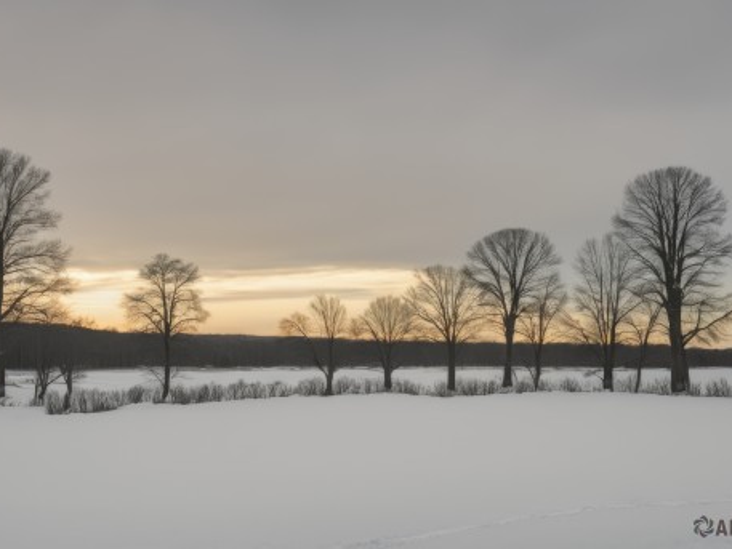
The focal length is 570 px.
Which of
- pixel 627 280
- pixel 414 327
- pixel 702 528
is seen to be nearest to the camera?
pixel 702 528

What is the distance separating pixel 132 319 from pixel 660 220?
107 feet

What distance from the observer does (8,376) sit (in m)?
66.5

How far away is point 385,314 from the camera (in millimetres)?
58810

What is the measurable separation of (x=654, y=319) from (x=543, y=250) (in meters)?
8.65

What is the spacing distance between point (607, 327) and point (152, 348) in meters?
30.8

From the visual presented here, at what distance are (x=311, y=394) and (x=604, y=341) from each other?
20718 mm

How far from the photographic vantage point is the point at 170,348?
3964cm

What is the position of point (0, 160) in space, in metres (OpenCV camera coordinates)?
(-17.40, -5.42, 27.10)

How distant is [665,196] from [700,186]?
172cm

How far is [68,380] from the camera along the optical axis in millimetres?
35271

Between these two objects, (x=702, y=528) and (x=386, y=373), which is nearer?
(x=702, y=528)

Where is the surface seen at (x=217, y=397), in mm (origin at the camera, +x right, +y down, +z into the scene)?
(-7979, 6610, 30605)

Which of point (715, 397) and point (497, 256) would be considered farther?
point (497, 256)

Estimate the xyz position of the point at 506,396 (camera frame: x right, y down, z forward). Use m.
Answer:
(7.97, 6.89, 32.51)

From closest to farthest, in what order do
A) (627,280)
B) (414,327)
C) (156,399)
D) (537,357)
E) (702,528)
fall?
(702,528) < (156,399) < (627,280) < (537,357) < (414,327)

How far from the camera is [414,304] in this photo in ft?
153

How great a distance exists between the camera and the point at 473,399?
3095cm

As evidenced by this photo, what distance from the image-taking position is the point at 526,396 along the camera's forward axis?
32.4 metres

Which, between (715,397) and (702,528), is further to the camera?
(715,397)

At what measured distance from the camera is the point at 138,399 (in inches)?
1143

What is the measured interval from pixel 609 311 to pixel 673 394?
10.2 m

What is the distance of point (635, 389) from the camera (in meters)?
37.0
